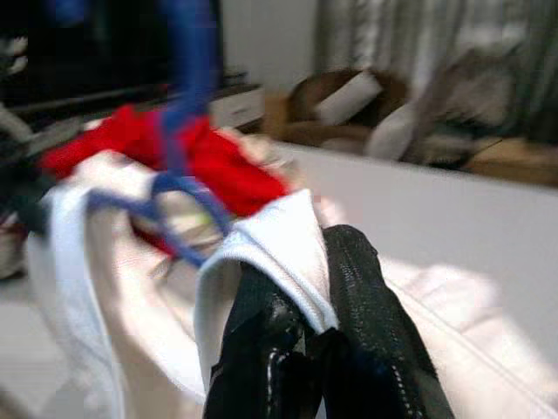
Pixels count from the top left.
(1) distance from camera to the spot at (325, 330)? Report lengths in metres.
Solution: about 0.061 meters
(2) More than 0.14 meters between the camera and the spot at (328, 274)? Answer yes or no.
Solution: no
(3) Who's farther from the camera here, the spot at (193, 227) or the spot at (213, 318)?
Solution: the spot at (193, 227)
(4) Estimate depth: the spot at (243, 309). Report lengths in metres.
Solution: about 0.062 meters
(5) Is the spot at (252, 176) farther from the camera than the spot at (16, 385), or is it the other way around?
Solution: the spot at (252, 176)
